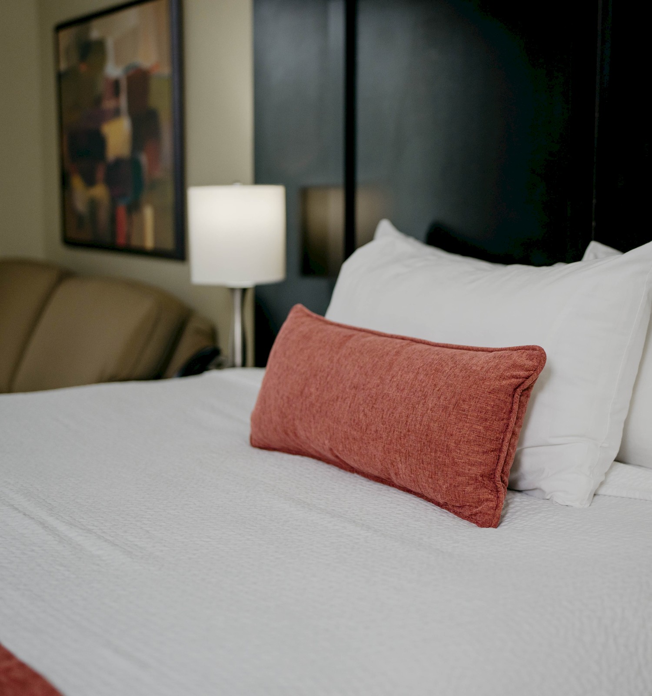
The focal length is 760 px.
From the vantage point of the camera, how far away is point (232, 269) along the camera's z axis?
2283 millimetres

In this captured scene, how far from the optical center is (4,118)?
3951 mm

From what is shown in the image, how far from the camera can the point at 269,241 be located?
7.59 ft

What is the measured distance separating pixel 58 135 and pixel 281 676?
366 centimetres

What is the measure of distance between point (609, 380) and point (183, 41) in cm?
235

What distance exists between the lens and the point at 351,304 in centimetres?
169

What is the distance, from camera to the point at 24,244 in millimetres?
4070

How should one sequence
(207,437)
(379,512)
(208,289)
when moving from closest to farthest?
1. (379,512)
2. (207,437)
3. (208,289)

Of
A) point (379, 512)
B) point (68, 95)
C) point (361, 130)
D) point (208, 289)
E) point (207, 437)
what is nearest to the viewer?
point (379, 512)

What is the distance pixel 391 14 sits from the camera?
2113 millimetres

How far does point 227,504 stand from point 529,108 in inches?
47.2

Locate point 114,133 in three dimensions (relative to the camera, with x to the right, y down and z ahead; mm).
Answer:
(-943, -956, 3367)

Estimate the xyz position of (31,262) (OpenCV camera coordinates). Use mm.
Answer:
(-1375, -400, 3521)

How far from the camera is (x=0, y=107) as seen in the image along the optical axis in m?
3.92

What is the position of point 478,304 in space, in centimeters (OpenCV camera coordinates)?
(28, -8, 138)

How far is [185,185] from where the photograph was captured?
119 inches

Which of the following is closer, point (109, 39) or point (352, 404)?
point (352, 404)

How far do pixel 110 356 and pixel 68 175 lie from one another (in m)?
1.48

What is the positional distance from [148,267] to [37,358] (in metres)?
0.61

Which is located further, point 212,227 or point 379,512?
point 212,227

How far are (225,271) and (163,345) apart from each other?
60 cm

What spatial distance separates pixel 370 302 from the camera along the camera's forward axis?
1617mm
